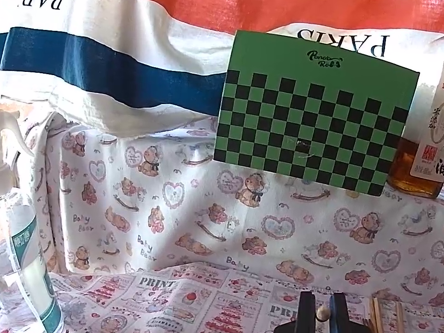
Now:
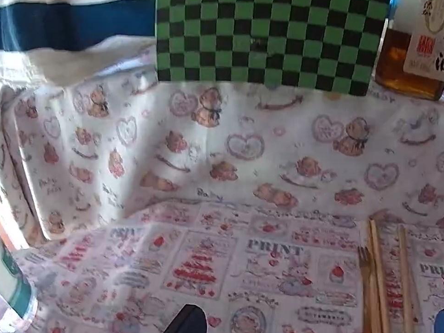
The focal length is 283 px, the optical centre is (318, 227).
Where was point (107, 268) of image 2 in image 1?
[138, 311]
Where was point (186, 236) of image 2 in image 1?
[216, 295]
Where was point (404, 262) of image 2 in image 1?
[401, 332]
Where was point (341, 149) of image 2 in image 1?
[355, 237]
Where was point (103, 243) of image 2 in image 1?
[132, 288]
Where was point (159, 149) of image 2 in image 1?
[200, 216]
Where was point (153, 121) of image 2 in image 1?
[200, 191]
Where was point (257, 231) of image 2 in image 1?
[279, 299]
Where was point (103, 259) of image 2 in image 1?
[133, 302]
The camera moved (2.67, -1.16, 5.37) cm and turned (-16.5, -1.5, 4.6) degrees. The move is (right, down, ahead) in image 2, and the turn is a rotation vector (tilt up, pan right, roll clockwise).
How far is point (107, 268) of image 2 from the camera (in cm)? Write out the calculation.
Same point in image 1: (138, 311)
Lens distortion: too large to triangulate
Depth by eye ≈ 22.7 cm
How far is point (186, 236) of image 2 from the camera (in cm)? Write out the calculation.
Same point in image 1: (216, 295)
Lens distortion: too large to triangulate
Depth by eye ≈ 25.8 cm
